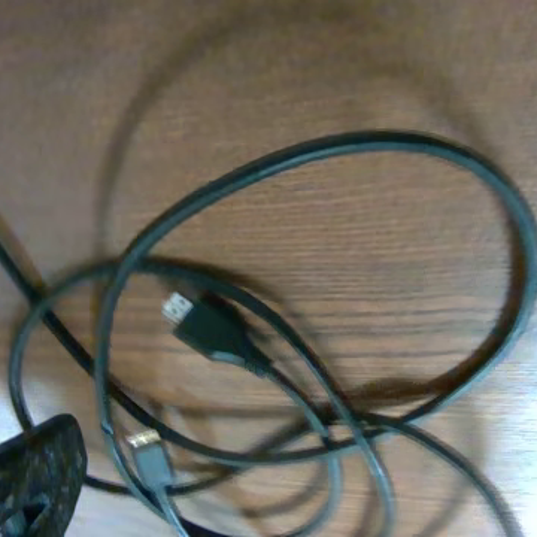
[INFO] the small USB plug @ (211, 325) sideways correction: 5.1 cm left
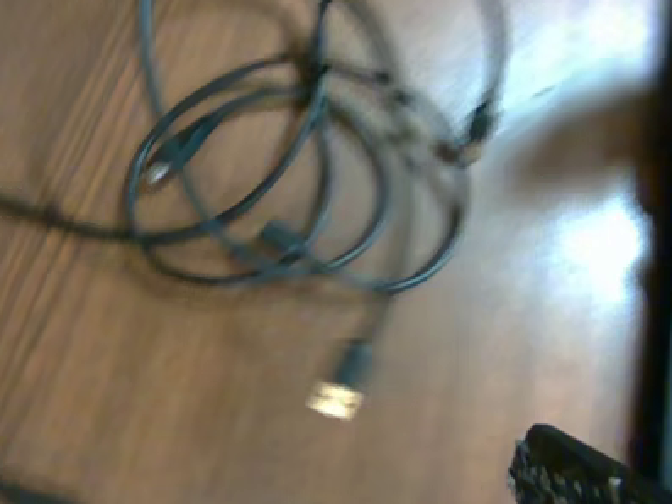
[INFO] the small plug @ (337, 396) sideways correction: 3.9 cm right
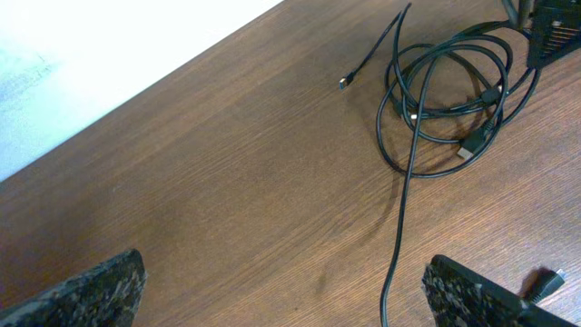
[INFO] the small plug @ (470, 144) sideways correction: 22.5 cm right
